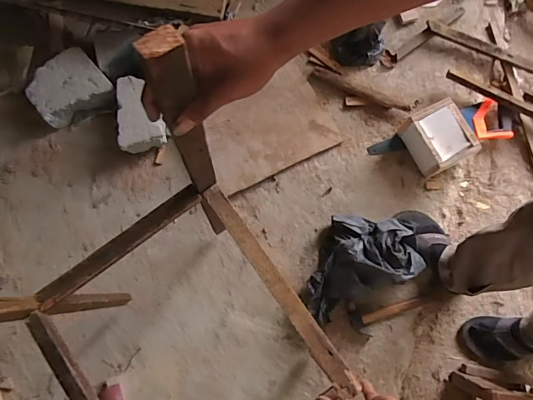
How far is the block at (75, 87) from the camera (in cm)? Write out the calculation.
Endpoints: (62, 50), (108, 110)
Physical size ≈ 21.1 cm
Apparent size = √((108 - 62)² + (110 - 50)²) = 76 px
Focal length ≈ 400 px
Depth = focal length × physical size / apparent size = 400 × 21.1 / 76 = 111.1 cm
